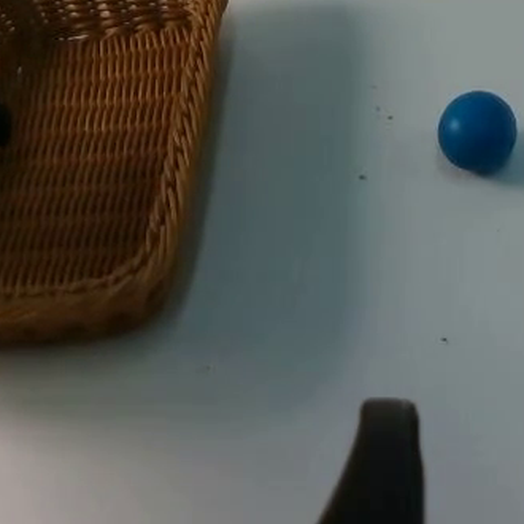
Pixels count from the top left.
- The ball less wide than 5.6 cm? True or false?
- True
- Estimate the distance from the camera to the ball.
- Approximately 50.9 cm
